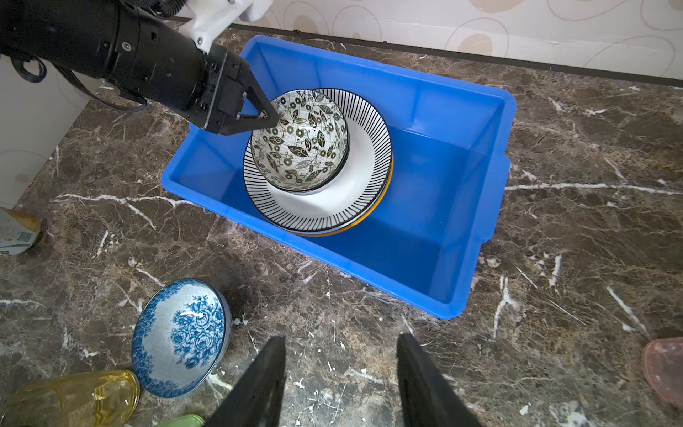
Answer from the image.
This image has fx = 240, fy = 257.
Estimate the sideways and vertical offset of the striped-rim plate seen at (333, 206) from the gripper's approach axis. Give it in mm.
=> left: 7 millimeters / down: 51 millimeters
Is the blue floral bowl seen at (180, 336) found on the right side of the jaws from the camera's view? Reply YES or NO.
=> NO
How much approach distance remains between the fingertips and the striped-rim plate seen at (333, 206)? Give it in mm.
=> approximately 224 millimeters
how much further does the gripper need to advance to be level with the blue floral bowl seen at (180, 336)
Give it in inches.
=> approximately 6.0 inches
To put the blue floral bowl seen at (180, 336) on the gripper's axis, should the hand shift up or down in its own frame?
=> down
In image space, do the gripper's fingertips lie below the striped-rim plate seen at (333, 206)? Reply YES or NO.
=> YES
